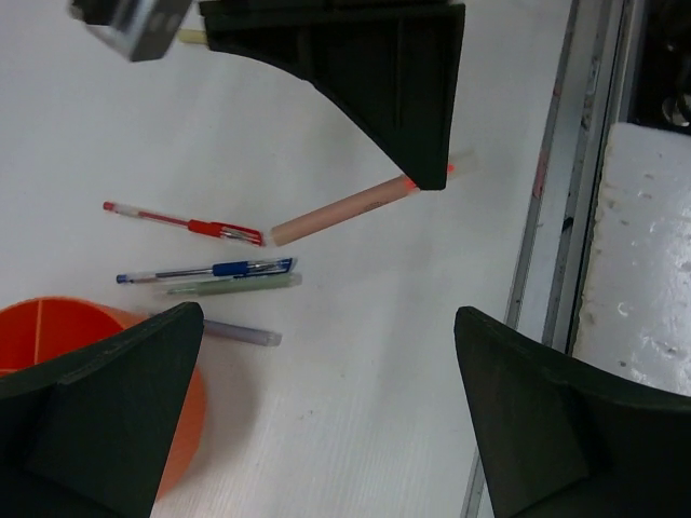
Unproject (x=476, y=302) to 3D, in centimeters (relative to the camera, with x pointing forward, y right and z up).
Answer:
(32.4, 10.4, -2.9)

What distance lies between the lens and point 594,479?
6.7cm

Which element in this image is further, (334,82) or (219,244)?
(219,244)

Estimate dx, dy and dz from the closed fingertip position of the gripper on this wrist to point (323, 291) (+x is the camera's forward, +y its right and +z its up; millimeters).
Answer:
(186, -9, -4)

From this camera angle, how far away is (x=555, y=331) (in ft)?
1.060

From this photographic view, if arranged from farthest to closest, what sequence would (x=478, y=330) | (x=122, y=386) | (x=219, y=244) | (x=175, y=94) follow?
(x=175, y=94) > (x=219, y=244) > (x=478, y=330) > (x=122, y=386)

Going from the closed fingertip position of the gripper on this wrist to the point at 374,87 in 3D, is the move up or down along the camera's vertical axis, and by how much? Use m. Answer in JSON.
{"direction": "up", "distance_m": 0.093}

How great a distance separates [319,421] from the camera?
31.1cm

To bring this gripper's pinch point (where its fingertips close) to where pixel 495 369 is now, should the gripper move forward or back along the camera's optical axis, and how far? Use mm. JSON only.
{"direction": "back", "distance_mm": 41}

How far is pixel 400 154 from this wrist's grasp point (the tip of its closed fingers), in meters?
0.089

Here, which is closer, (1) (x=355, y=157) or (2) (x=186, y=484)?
(2) (x=186, y=484)

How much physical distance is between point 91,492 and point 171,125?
14.31 inches

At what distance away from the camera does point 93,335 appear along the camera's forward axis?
26.9 centimetres

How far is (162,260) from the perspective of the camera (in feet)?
1.157

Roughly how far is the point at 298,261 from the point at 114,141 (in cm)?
21.1

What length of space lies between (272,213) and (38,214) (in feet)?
0.704

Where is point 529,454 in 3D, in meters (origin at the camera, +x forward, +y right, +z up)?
(0.089, 0.040, -0.040)

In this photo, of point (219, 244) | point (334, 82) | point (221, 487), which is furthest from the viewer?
point (219, 244)

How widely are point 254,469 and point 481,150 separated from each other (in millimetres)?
310

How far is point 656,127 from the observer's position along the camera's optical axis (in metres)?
0.343

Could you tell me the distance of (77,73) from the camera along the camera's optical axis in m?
0.410

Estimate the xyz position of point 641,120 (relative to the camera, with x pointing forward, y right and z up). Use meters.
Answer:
(0.346, 0.249, 0.121)

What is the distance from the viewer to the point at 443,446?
300mm

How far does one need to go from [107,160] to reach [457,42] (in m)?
0.338

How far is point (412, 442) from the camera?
302 mm

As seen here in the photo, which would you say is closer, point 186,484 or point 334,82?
point 334,82

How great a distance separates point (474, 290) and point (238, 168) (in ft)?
0.734
